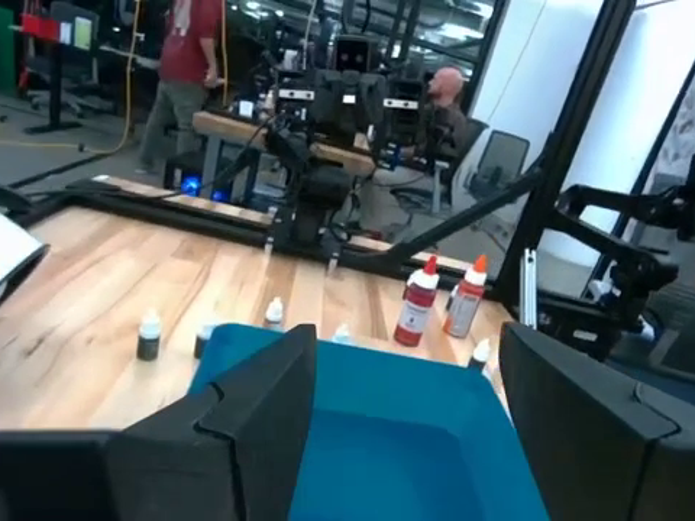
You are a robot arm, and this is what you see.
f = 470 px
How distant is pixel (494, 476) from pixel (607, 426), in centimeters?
36.4 centimeters
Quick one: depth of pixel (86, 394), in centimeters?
39.5 centimeters
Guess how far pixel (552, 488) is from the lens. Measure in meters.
0.080 meters
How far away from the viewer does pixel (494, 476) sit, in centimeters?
38.0 centimeters
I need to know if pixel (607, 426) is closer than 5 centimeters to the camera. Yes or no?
No
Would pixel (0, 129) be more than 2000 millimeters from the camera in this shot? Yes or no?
Yes
